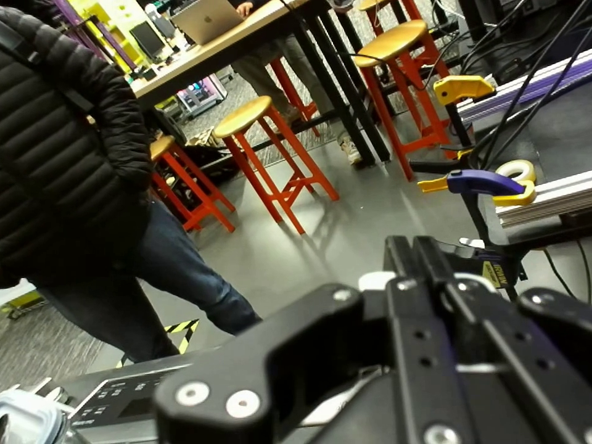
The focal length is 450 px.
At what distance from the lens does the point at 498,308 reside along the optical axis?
0.364ft

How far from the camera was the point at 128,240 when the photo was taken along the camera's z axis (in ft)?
4.11

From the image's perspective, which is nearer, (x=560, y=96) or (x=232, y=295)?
(x=560, y=96)

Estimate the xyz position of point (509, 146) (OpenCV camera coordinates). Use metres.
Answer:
(0.289, -0.103, 0.592)

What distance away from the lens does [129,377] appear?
1.935 ft

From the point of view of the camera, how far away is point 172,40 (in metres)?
4.64

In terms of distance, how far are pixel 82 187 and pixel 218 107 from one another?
408.1 cm

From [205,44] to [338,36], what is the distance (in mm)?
722

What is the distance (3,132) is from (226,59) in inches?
60.88

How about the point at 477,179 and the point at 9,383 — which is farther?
the point at 9,383

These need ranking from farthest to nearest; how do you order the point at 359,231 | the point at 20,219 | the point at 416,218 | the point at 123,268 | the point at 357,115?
the point at 357,115 > the point at 359,231 > the point at 416,218 > the point at 123,268 > the point at 20,219

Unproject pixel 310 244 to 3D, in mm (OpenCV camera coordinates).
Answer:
(81, 122, 2457)

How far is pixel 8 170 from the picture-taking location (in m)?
1.05

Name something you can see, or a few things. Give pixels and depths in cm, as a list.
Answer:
- person (42, 142): 108.9 cm

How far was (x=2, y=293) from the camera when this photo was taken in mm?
3478

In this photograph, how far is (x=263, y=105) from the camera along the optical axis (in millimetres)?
2317

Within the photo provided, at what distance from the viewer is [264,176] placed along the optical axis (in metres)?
2.42

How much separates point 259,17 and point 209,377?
238.1 cm
